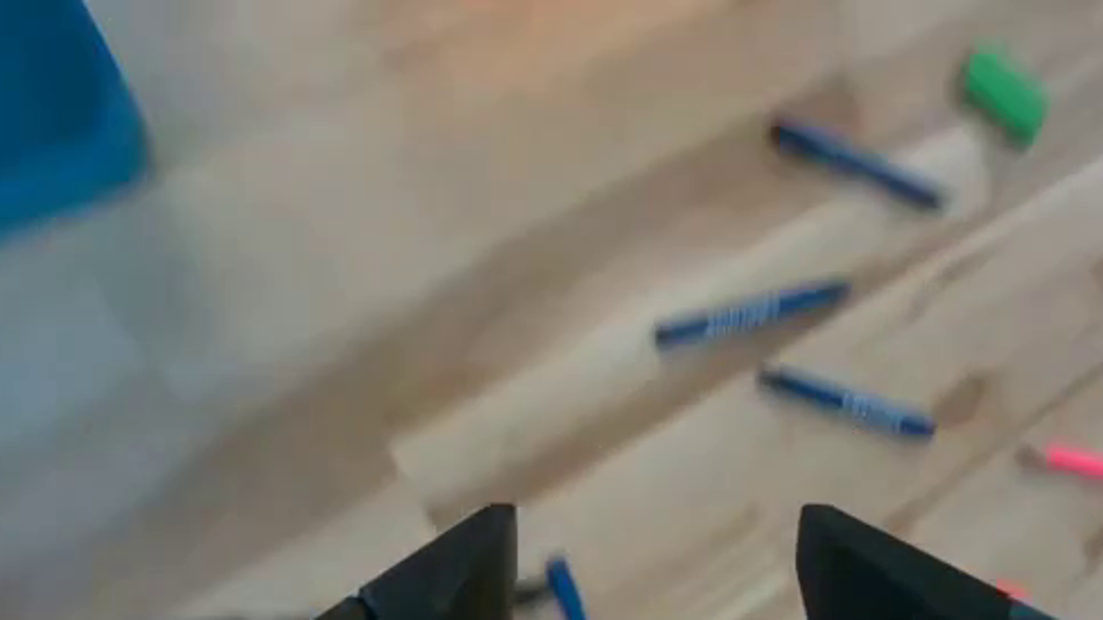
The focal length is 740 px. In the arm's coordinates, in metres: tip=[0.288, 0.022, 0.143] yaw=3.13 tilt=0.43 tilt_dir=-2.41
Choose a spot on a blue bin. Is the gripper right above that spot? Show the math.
Blue bin: at (7, 123)
Where the gripper would land: (490, 442)
Gap right in the picture ≈ -0.139 m
Gap up in the picture ≈ 0.097 m
Picture right, in the arm's axes = (cos(yaw), sin(yaw)) = (cos(3.13), sin(3.13)) = (-1.000, 0.012)
Picture up, in the arm's axes = (-sin(yaw), cos(yaw)) = (-0.012, -1.000)
Move = gap right · picture right + gap up · picture up = -0.139 · (-1.000, 0.012) + 0.097 · (-0.012, -1.000) = (0.138, -0.099) m
Goal = tip + move = (0.288, 0.022) + (0.138, -0.099) = (0.426, -0.077) m
Length of the move = √(0.138² + (-0.099)²) = 0.170 m
Lined up (within 0.02 m)? 0.170 ≥ 0.02, so no
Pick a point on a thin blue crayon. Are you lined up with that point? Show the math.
Thin blue crayon: at (817, 145)
Where the gripper would land: (490, 442)
Gap right in the picture ≈ 0.131 m
Gap up in the picture ≈ 0.115 m
Picture right, in the arm's axes = (cos(yaw), sin(yaw)) = (cos(3.13), sin(3.13)) = (-1.000, 0.012)
Picture up, in the arm's axes = (-sin(yaw), cos(yaw)) = (-0.012, -1.000)
Move = gap right · picture right + gap up · picture up = 0.131 · (-1.000, 0.012) + 0.115 · (-0.012, -1.000) = (-0.132, -0.113) m
Goal = tip + move = (0.288, 0.022) + (-0.132, -0.113) = (0.156, -0.091) m
Length of the move = √((-0.132)² + (-0.113)²) = 0.174 m
Lined up (within 0.02 m)? 0.174 ≥ 0.02, so no
